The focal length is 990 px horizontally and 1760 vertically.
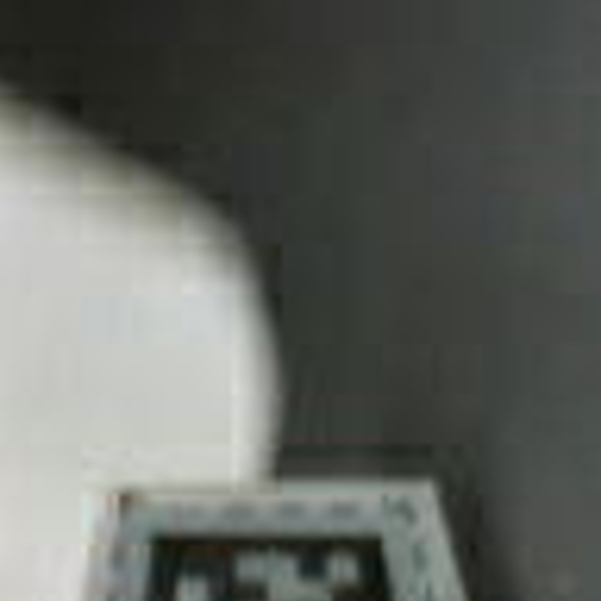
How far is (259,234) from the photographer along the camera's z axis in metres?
0.198

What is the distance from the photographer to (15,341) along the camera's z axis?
4.13 inches

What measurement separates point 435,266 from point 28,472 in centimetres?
11.4

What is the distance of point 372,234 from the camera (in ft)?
0.660

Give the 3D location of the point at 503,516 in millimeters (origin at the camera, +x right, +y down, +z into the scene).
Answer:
(43, 26, 216)

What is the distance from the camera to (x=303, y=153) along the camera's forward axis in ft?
0.645

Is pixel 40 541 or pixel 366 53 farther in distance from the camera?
pixel 366 53

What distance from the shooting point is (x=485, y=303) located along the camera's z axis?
0.207 metres

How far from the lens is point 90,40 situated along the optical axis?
0.187 meters

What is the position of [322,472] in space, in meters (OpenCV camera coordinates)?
(0.005, 0.020, 0.209)

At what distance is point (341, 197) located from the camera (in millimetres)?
199

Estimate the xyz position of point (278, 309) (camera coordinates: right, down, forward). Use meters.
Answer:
(-0.004, 0.001, 0.201)

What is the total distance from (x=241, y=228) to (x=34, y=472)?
9.4 centimetres

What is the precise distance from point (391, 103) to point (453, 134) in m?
0.013

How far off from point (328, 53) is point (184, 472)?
9.4 cm

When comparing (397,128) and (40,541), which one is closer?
(40,541)

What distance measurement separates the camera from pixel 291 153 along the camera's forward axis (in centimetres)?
19.6

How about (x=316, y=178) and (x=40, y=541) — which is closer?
(x=40, y=541)

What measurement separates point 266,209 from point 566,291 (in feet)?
0.205

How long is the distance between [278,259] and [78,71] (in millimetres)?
45

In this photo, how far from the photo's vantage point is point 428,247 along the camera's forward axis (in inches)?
8.01
